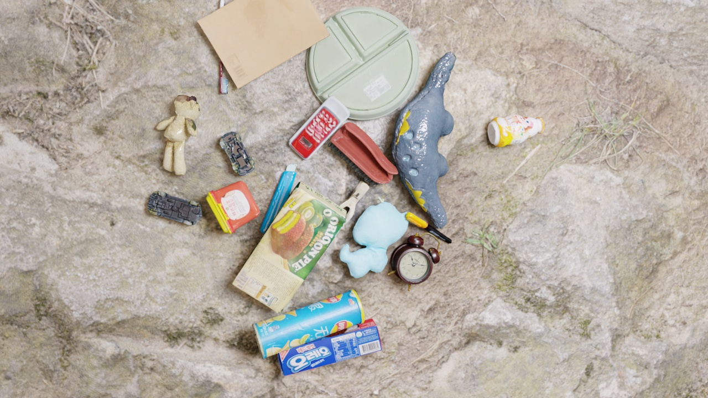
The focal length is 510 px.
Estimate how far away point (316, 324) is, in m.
0.960
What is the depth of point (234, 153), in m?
0.987
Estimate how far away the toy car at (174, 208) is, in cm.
99.6
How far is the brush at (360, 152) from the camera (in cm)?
100.7
